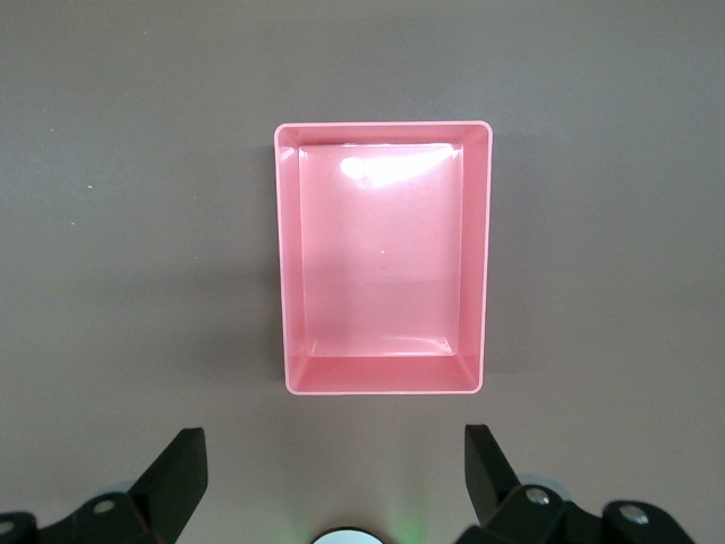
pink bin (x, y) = (476, 260)
